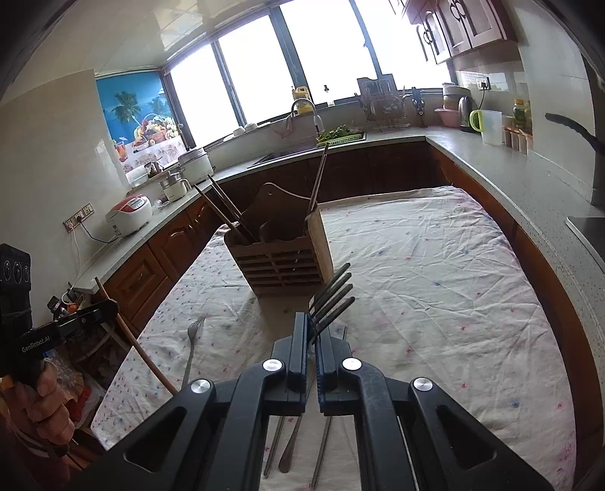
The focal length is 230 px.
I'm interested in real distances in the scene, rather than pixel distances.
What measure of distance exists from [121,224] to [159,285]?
48.0cm

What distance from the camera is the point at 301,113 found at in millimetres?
1556

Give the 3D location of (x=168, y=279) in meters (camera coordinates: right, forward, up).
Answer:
(-0.787, 1.143, -0.115)

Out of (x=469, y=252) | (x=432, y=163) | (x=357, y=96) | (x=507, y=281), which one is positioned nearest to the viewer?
(x=507, y=281)

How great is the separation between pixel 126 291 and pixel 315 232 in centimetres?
106.3

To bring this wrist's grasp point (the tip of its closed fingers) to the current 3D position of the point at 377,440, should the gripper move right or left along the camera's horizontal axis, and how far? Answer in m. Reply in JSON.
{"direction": "right", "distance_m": 0.017}

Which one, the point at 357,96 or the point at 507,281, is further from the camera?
the point at 357,96

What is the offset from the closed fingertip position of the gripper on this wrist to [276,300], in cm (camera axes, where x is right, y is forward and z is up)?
(-5.6, 27.9, -3.7)

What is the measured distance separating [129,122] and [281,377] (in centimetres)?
237.4

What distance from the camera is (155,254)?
3.516ft

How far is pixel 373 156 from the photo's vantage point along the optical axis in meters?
1.189

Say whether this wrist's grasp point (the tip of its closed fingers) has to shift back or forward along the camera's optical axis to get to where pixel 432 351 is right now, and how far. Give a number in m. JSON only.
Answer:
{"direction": "forward", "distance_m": 0.115}

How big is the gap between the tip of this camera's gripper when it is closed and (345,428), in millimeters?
170

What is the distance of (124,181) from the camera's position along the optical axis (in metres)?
1.298

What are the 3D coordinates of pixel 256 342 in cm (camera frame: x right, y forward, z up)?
(-7.9, 34.3, -13.0)

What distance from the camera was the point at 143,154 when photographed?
61.09 inches

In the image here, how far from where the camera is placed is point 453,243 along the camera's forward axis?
0.386 metres

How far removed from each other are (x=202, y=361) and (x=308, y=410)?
0.665 ft

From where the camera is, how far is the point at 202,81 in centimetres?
166.3

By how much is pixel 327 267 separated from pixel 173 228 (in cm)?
117.2

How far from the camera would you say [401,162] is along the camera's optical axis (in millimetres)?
1164

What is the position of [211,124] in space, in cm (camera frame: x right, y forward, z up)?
(-99.5, 197.0, 139.7)

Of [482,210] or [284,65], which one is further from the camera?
[284,65]

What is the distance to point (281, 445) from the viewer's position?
20.1 cm

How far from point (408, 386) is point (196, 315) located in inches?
18.07

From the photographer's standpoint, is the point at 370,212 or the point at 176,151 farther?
the point at 176,151

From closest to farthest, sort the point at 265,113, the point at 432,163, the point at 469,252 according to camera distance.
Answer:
1. the point at 469,252
2. the point at 432,163
3. the point at 265,113
